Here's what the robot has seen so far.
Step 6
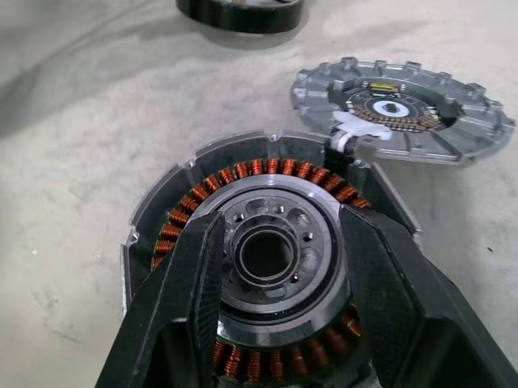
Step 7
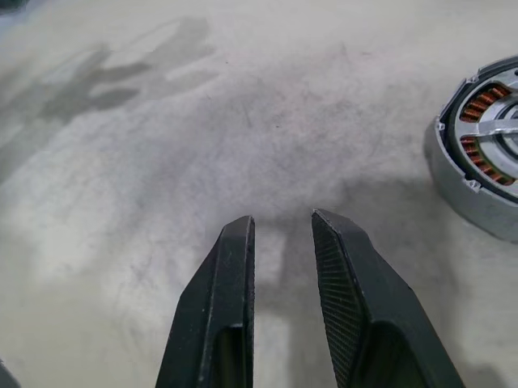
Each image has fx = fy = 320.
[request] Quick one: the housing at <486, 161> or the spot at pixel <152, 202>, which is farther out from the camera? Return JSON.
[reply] {"answer": "spot at pixel <152, 202>"}
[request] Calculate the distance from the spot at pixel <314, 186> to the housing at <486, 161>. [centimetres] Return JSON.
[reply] {"answer_cm": 7.9}
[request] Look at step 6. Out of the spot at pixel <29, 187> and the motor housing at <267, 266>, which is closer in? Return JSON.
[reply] {"answer": "motor housing at <267, 266>"}
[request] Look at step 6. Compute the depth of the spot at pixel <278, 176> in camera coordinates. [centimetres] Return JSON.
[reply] {"answer_cm": 11.6}
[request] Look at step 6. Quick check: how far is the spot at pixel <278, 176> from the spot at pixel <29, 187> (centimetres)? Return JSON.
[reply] {"answer_cm": 12.7}
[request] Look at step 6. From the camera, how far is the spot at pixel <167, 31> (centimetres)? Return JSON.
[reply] {"answer_cm": 22.9}
